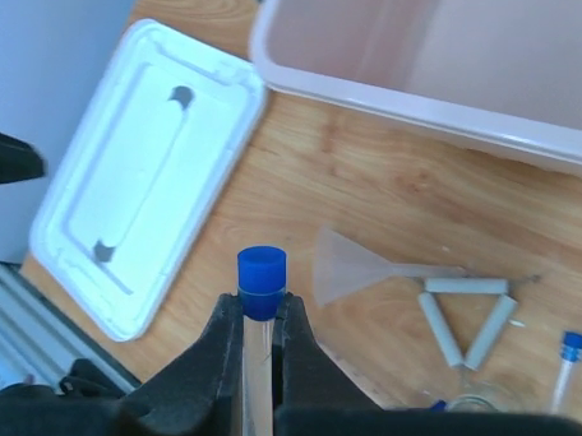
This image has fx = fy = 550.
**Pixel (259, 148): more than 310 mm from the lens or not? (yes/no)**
Yes.

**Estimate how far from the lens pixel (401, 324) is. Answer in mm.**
402 mm.

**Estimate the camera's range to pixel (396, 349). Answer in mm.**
400 mm.

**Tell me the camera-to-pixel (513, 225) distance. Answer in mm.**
376 mm.

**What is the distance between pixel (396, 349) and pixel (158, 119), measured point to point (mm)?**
340 mm.

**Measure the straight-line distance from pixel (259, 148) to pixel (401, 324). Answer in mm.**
205 mm.

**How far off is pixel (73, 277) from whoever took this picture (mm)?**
593 mm.

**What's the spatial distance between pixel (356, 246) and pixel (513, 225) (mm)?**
109 mm.

